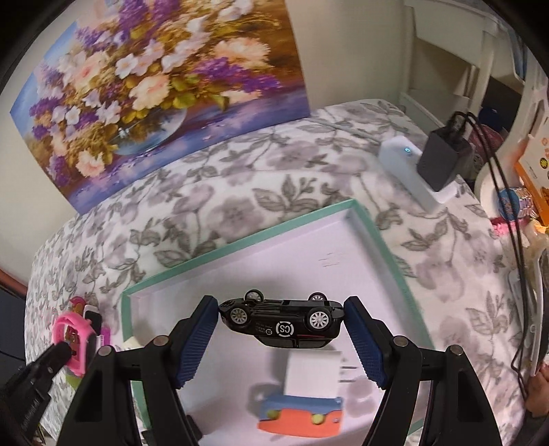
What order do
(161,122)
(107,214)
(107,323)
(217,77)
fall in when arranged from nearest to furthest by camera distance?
(107,323), (217,77), (161,122), (107,214)

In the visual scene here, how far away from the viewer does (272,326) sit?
0.106 metres

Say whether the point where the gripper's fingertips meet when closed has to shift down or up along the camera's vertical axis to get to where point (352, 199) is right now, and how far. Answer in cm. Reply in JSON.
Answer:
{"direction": "up", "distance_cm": 7.9}

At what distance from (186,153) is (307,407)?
1.345 feet

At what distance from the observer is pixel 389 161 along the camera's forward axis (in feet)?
0.775

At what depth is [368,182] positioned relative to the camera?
0.242 metres

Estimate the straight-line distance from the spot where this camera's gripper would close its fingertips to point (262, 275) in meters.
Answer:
0.087

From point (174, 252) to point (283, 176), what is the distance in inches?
6.79

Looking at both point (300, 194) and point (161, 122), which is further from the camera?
point (161, 122)

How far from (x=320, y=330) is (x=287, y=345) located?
2.3cm

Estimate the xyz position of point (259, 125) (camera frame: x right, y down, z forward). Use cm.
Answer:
(-3.2, -20.2, 32.5)

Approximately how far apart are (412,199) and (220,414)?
0.328 m

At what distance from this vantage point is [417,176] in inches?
8.04

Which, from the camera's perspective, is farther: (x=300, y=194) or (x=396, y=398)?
(x=300, y=194)

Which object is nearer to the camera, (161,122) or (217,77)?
(217,77)

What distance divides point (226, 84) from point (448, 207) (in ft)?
1.208

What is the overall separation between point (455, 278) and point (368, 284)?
110 millimetres

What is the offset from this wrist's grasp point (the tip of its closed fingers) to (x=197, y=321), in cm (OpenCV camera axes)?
(-3.9, 0.0, -4.1)

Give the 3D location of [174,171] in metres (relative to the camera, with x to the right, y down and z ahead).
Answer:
(-0.185, -0.126, 0.329)

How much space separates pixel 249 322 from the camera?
0.354 feet

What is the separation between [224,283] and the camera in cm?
21.7

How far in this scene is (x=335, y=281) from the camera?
19.8cm

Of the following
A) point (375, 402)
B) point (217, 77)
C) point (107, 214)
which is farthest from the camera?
point (107, 214)

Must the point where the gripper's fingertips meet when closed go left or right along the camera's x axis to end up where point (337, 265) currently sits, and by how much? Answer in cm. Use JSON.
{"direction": "right", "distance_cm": 5.8}

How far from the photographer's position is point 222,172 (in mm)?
297

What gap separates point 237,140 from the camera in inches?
12.93

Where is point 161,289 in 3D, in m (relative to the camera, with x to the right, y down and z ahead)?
(-0.143, 0.058, 0.226)
